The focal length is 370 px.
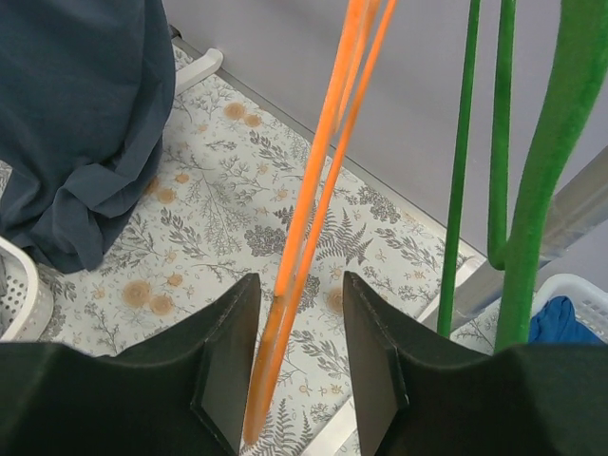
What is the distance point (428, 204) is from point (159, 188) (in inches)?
16.94

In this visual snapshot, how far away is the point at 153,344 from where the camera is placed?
77 mm

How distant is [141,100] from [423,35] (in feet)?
1.221

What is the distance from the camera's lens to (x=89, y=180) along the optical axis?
479 millimetres

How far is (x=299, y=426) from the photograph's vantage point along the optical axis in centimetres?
46.1

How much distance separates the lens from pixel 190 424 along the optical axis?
6.3cm

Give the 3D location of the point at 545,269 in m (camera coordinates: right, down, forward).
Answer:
(0.328, 0.050, 0.502)

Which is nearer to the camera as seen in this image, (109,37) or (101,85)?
(109,37)

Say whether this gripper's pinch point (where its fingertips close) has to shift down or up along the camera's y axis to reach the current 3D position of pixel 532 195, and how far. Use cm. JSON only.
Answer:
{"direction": "up", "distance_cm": 3.0}

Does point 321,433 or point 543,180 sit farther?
point 321,433

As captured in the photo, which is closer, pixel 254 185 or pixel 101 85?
pixel 101 85

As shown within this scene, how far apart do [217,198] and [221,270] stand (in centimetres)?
12.2

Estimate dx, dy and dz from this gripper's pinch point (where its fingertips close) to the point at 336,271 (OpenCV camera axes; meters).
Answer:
(0.049, 0.038, 0.399)

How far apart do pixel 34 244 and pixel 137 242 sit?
14.0 cm

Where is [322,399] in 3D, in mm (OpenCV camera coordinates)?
(23, 214, 475)

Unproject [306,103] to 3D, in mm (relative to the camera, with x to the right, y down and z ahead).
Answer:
(3, -218, 628)

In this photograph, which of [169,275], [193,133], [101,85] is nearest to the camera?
[101,85]

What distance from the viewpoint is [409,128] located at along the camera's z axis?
512mm

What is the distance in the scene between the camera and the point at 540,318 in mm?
408

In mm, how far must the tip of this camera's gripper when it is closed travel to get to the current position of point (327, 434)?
368

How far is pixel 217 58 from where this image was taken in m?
0.695

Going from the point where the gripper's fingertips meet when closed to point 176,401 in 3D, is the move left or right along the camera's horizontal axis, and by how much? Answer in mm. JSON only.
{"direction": "left", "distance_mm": 18}

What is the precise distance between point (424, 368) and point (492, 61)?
423 millimetres

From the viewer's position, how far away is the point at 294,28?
530mm

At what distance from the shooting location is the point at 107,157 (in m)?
0.542

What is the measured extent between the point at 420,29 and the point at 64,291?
0.570 meters

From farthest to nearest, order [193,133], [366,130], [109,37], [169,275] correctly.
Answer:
[193,133]
[366,130]
[169,275]
[109,37]
